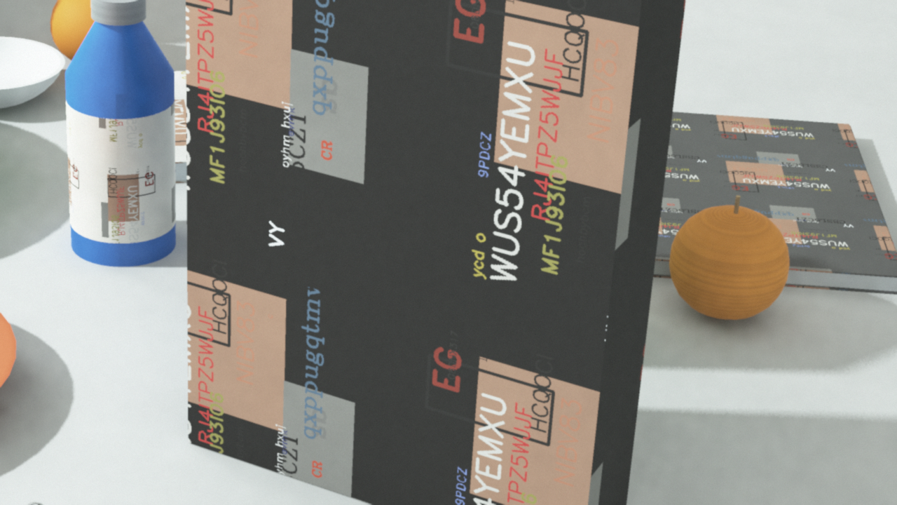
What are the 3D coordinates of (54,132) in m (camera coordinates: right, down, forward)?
(-0.258, -0.079, 1.254)

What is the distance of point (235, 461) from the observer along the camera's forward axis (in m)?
0.92

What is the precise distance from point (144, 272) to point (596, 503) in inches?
13.86

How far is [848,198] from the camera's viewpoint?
1202 millimetres

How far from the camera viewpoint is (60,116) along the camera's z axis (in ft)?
4.20

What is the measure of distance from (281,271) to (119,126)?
9.07 inches

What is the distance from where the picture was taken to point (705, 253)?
3.421 feet

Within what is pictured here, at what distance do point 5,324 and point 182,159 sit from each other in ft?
0.79

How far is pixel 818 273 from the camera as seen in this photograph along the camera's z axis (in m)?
1.11

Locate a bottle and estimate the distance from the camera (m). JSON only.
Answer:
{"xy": [121, 140], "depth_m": 1.055}

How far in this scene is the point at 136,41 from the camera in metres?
1.05

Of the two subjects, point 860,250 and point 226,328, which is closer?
point 226,328

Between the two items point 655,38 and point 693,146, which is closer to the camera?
point 655,38

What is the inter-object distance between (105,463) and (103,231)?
0.21 m

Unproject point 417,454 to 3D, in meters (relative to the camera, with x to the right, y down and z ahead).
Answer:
(-0.014, 0.091, 0.867)

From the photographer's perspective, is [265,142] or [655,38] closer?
[655,38]

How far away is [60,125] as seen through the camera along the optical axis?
1265 mm

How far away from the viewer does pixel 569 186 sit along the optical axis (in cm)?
77.7
